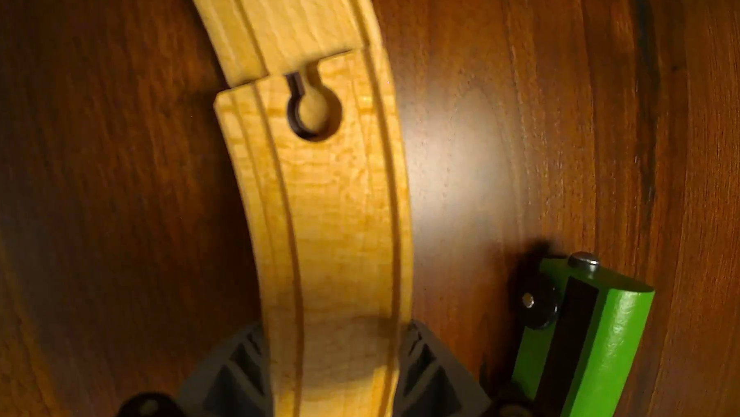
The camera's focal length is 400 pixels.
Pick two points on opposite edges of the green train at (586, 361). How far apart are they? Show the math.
Physical size ≈ 3.6 cm
Endpoints: (521, 337), (627, 377)
Apparent size = √((627 - 521)² + (377 - 337)²) = 113 px
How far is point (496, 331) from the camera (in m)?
0.14
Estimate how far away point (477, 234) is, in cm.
13.0
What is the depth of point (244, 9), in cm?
9.1
